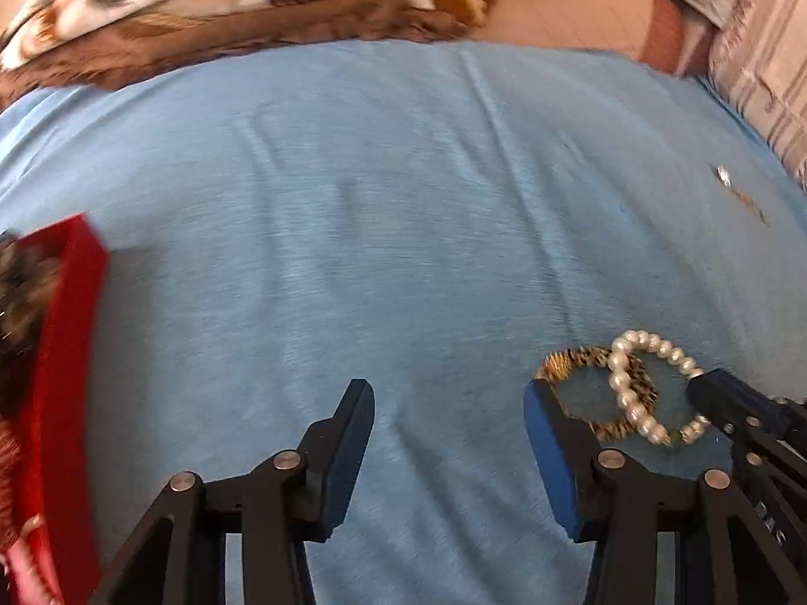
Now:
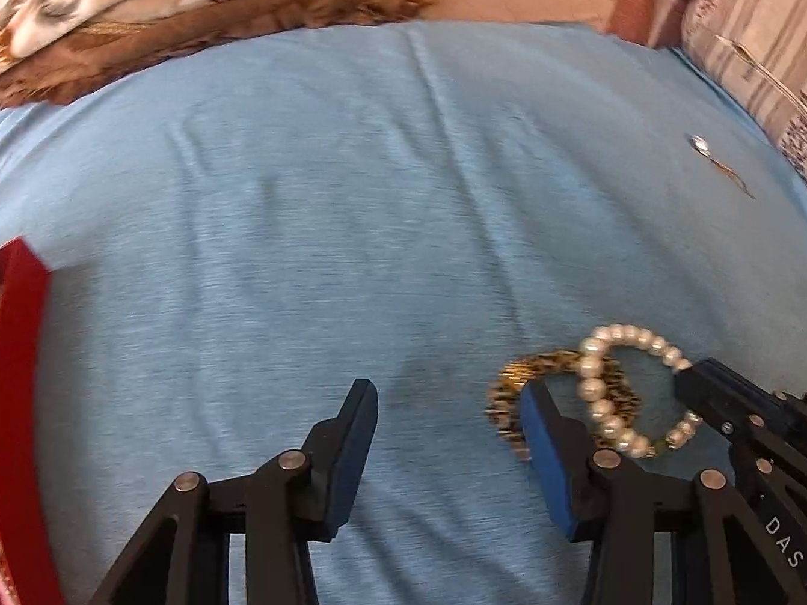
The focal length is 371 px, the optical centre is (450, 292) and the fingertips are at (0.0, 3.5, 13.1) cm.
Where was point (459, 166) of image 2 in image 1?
[518, 186]
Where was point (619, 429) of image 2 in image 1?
[642, 415]
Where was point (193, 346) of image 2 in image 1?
[277, 332]
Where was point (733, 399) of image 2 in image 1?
[739, 406]
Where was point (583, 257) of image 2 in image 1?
[623, 273]
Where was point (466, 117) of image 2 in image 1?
[521, 141]
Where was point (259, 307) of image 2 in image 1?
[343, 300]
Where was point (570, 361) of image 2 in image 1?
[601, 356]
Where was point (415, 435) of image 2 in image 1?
[486, 420]
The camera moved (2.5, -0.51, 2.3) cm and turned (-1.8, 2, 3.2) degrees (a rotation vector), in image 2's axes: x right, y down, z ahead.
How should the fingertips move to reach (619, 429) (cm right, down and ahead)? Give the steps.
Same point in image 1: (642, 415)
Lens distortion: too large to triangulate
Depth ≈ 12.4 cm
Right of the camera ≈ 6.5 cm
Down from the camera ≈ 5.2 cm
From the fingertips = (right, down, depth) - fingertips = (6.5, 5.2, 12.4) - (0.0, 3.5, 13.1) = (6.5, 1.7, -0.7) cm
Between the fingers? no
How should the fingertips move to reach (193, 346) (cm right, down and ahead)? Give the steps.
Same point in image 1: (277, 332)
Lens distortion: too large to triangulate
Depth ≈ 12.3 cm
Right of the camera ≈ -10.4 cm
Down from the camera ≈ 2.2 cm
From the fingertips = (right, down, depth) - fingertips = (-10.4, 2.2, 12.3) - (0.0, 3.5, 13.1) = (-10.4, -1.3, -0.8) cm
Between the fingers? no
